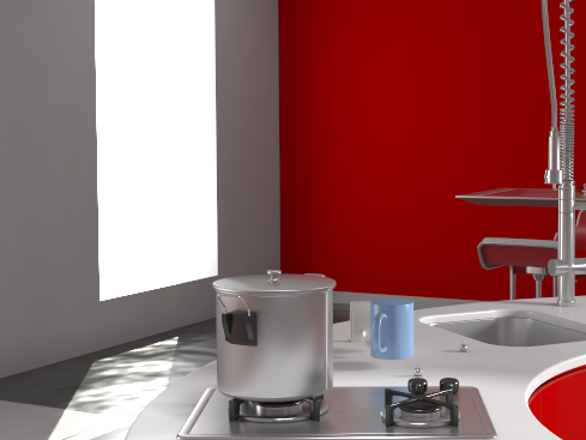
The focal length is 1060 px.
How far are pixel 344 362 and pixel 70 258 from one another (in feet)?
14.9

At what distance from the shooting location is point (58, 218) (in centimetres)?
625

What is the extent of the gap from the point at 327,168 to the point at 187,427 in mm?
6719

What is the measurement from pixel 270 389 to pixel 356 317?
0.52 metres

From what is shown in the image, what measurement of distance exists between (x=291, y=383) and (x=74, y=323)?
5014 mm

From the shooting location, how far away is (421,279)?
7925 millimetres

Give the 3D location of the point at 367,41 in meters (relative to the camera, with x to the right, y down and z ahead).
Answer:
(0.56, -1.35, 7.99)

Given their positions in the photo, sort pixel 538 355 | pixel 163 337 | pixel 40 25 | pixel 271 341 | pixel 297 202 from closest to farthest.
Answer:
pixel 271 341 < pixel 538 355 < pixel 40 25 < pixel 163 337 < pixel 297 202

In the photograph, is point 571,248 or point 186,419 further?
point 571,248

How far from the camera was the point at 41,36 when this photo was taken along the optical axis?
6069mm

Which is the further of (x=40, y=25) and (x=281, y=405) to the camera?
(x=40, y=25)

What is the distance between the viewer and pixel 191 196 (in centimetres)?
779

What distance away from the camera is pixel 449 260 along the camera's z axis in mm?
7799

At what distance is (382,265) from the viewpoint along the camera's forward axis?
8073mm

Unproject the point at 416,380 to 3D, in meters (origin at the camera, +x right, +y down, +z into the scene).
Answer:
(0.20, 0.26, 1.73)

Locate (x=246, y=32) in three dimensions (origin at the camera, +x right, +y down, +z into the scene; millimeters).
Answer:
(-346, -1398, 7949)

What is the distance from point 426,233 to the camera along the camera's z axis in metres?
7.88

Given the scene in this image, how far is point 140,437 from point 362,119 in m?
6.65

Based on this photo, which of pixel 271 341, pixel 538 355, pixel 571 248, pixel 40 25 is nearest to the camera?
pixel 271 341

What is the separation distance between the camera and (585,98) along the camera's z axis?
7.22 m

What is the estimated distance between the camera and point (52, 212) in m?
6.20

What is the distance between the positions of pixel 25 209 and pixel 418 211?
3.06 metres

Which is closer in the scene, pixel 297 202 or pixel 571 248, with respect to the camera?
pixel 571 248
